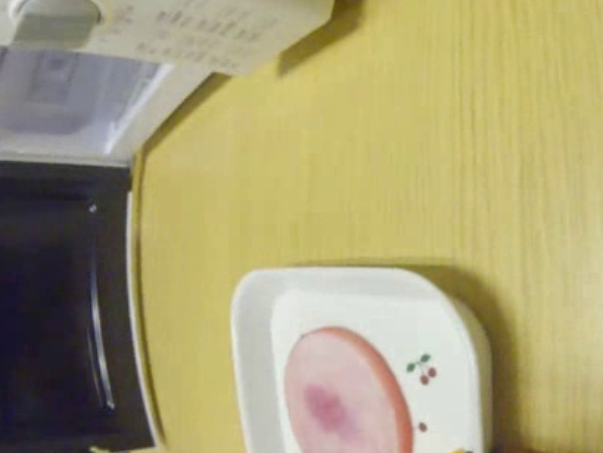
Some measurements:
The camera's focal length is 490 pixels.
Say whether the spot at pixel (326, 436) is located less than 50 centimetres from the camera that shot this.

yep

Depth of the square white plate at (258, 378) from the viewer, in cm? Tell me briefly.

That's 23.5 centimetres.

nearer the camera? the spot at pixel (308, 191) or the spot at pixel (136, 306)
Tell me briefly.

That would be the spot at pixel (308, 191).

